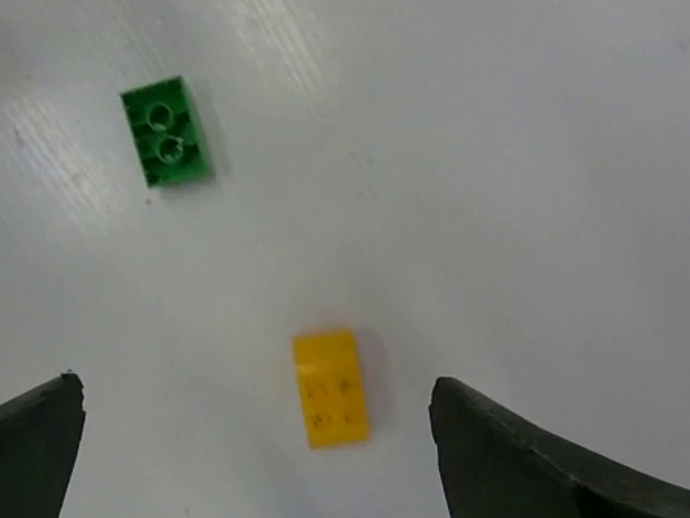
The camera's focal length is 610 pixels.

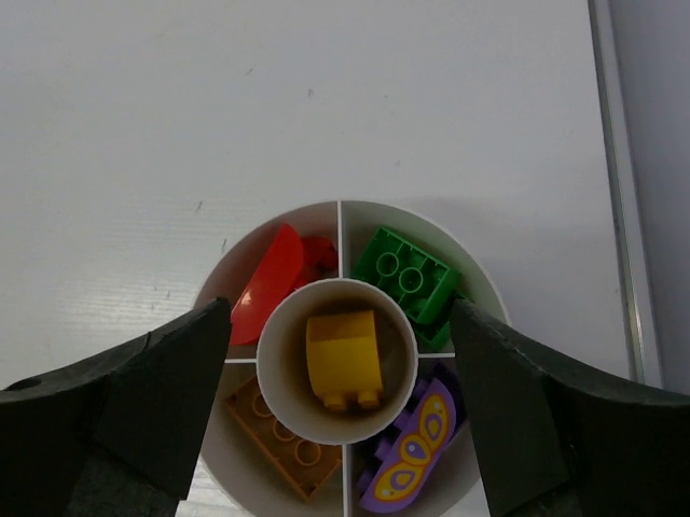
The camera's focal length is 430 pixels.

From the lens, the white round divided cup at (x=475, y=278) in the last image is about 197 mm away.
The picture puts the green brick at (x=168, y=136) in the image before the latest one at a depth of 301 mm.
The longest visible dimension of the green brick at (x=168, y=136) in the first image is 49 mm.
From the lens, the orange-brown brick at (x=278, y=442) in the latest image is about 201 mm away.
